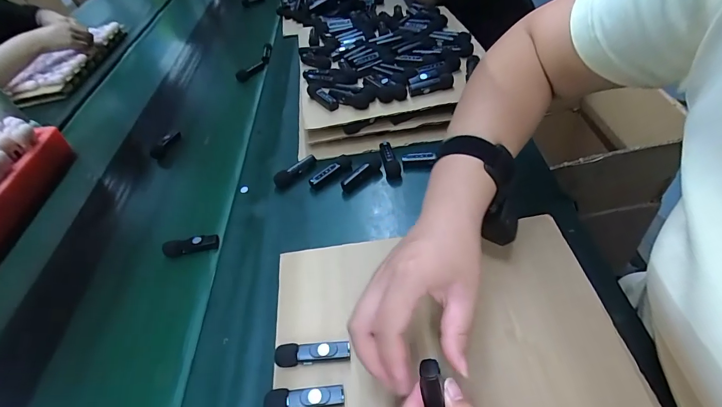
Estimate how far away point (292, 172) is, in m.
0.499
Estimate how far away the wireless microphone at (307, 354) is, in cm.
32.8
